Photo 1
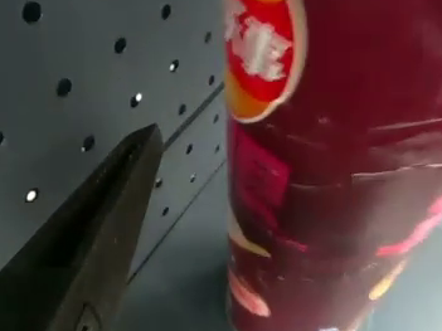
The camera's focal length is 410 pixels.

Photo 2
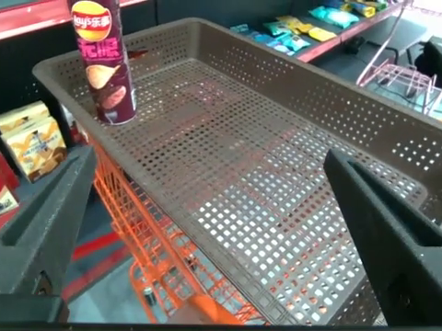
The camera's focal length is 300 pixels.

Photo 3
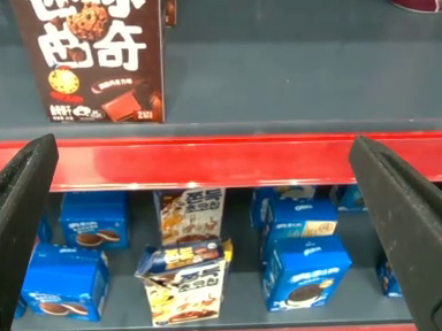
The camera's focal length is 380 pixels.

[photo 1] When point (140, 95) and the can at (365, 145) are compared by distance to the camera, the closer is the can at (365, 145).
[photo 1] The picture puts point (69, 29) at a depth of 12.2 cm.
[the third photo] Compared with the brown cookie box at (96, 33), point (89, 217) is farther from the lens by 37.9 cm.
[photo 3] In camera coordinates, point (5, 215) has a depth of 8.1 cm.
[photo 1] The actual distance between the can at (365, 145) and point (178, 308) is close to 14.5 cm.
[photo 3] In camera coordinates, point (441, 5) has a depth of 42.8 cm.
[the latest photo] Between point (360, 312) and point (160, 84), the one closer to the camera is point (160, 84).
